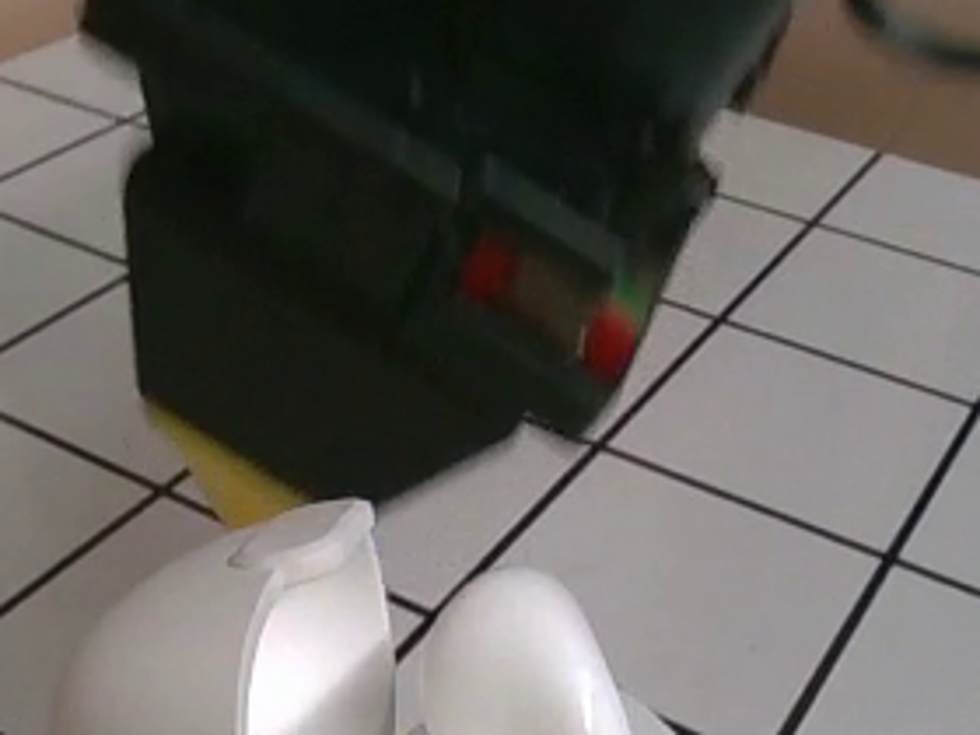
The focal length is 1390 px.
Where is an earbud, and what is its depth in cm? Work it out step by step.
Location: (519, 684)
Edge pixels: (425, 672), (607, 672)
Span in pixels = 607 - 425 = 182 px
Real span ≈ 1.2 cm
Depth = focal length · real span / span in pixels = 1390 · 1.2 / 182 = 9.2 cm
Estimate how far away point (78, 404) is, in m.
0.461
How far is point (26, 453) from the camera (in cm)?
43.9
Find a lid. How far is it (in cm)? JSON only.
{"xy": [225, 701], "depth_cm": 7.1}
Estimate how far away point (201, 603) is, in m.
0.077
